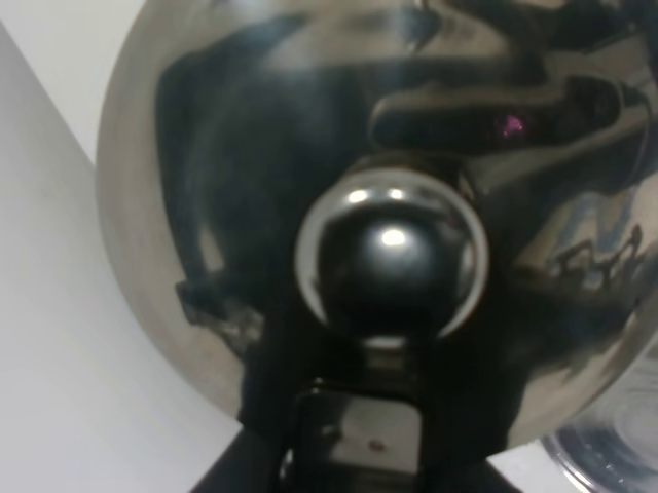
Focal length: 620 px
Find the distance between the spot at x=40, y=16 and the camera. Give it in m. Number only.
0.35
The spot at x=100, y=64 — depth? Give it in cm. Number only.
34
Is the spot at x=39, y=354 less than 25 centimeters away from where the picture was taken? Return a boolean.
False
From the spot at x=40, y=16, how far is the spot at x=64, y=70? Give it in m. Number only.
0.03
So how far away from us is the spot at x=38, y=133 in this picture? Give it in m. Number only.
0.40
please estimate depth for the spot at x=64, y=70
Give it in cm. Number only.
37
